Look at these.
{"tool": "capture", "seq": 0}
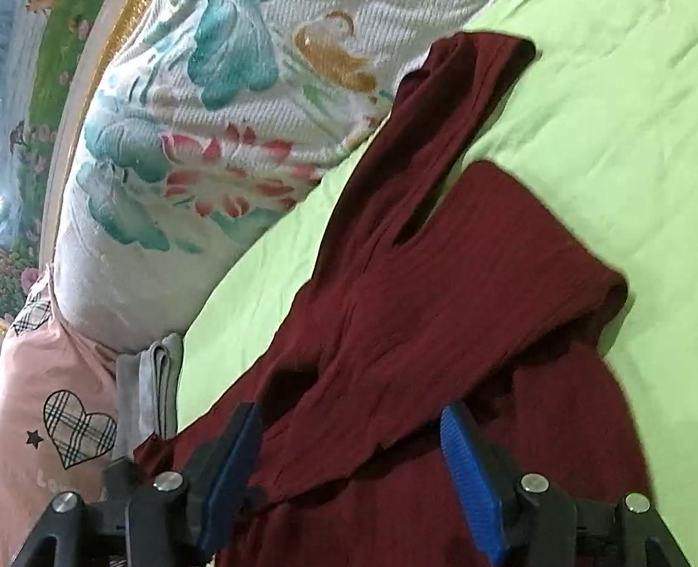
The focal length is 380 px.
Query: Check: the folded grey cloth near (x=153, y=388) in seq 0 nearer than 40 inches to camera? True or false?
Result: true
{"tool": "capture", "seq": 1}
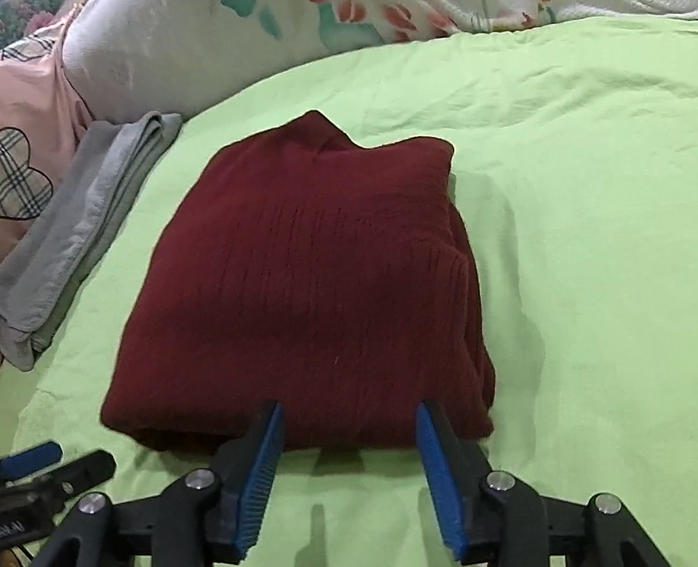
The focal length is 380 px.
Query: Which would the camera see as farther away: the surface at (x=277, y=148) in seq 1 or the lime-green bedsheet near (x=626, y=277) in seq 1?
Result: surface at (x=277, y=148) in seq 1
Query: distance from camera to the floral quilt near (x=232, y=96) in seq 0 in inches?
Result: 17.3
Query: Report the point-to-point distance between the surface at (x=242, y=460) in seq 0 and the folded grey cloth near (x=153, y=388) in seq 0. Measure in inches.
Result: 27.0
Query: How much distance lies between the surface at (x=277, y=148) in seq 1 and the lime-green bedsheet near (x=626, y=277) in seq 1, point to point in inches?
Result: 10.2
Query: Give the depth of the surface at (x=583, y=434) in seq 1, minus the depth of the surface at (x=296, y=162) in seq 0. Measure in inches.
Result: -14.6
